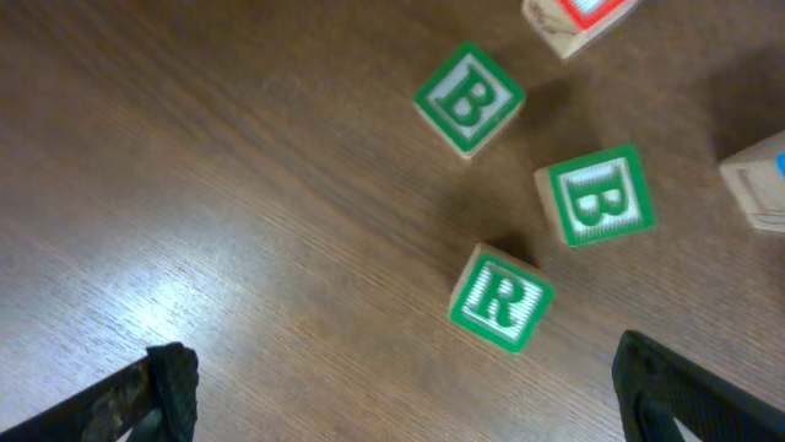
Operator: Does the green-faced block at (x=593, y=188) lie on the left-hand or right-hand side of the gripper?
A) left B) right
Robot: B)
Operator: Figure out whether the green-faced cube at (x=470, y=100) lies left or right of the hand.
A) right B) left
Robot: A)
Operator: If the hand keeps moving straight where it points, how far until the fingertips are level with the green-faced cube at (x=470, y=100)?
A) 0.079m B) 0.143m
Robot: A)
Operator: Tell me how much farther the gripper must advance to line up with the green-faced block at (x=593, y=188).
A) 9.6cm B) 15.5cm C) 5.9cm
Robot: C)
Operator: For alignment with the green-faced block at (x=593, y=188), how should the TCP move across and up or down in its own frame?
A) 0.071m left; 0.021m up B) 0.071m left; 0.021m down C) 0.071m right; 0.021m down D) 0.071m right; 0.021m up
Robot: D)
